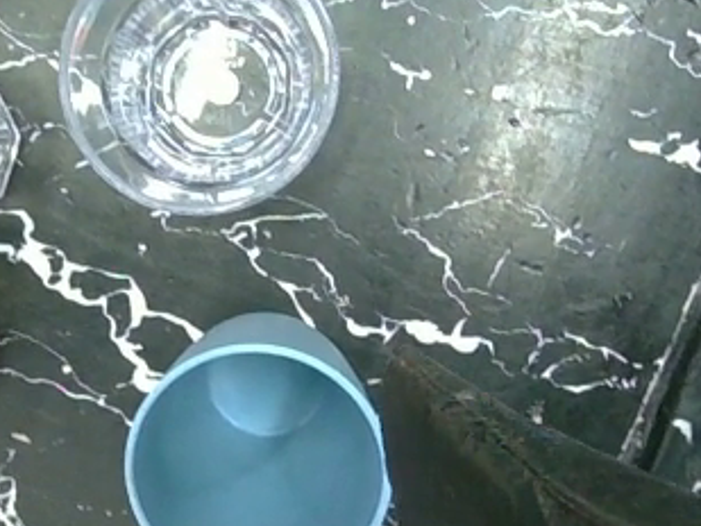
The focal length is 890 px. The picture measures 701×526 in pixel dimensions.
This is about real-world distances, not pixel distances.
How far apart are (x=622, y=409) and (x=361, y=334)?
10.6 centimetres

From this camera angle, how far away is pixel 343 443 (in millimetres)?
315

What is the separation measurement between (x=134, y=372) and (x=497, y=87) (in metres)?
0.183

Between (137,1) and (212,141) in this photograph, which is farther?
(212,141)

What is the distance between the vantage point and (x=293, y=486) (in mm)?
323

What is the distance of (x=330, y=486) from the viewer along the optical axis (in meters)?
0.306

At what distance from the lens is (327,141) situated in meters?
0.352

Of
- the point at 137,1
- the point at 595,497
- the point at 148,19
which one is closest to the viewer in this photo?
the point at 595,497

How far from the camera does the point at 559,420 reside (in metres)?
0.374

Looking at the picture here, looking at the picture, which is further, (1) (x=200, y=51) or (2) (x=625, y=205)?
(2) (x=625, y=205)

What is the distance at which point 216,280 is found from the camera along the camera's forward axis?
1.171 feet

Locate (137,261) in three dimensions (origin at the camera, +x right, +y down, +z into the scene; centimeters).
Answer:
(-8.6, 0.0, 35.4)

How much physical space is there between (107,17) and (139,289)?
11.8 centimetres

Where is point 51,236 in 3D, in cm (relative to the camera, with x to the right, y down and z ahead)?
(-12.2, -1.1, 35.0)

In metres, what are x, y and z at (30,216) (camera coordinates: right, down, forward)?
(-0.130, -0.019, 0.348)

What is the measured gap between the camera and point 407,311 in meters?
0.364

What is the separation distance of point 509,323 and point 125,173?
0.559ft

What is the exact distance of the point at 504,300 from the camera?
365 mm

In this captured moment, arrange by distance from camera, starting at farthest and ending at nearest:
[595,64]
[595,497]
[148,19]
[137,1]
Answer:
[595,64]
[148,19]
[137,1]
[595,497]

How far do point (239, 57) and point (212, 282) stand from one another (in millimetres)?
89

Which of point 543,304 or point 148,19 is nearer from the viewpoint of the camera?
point 148,19

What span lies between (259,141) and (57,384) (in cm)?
13.2

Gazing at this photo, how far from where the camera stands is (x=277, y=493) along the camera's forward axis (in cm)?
32.0
